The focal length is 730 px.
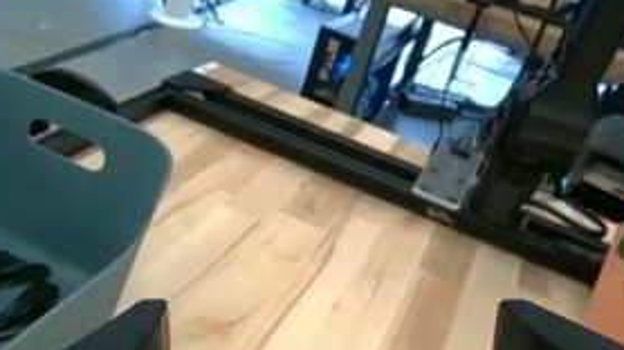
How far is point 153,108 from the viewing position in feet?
2.487

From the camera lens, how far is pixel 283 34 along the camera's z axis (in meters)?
3.963

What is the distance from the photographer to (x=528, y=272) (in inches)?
27.06

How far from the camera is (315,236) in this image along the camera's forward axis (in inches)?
24.95

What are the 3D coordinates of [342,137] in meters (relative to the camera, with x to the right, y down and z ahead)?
(0.032, -0.040, 0.807)

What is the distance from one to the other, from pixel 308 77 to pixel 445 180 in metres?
2.032

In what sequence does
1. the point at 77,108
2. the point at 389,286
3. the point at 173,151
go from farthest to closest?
the point at 173,151
the point at 389,286
the point at 77,108

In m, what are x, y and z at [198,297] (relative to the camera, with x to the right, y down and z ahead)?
(-0.081, 0.087, 0.511)

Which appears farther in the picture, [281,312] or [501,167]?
[501,167]

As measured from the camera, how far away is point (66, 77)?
66.3 centimetres

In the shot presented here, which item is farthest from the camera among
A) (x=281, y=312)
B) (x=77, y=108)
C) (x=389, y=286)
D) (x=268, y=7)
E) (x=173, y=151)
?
(x=268, y=7)

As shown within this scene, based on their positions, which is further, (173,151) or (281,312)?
(173,151)

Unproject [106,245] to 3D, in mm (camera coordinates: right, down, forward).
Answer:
(-135, 46, 468)

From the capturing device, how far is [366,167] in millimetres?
763

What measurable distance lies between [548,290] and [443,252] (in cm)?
9.9

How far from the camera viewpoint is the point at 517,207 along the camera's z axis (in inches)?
28.38

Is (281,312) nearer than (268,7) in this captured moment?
Yes

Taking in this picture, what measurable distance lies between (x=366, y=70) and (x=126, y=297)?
169.4cm

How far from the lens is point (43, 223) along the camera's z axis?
0.483 m

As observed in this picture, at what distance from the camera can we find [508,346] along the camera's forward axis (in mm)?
103

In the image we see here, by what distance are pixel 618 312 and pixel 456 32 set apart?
2.869 m

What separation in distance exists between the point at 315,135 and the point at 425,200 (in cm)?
14.7

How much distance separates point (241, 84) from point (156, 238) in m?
0.354
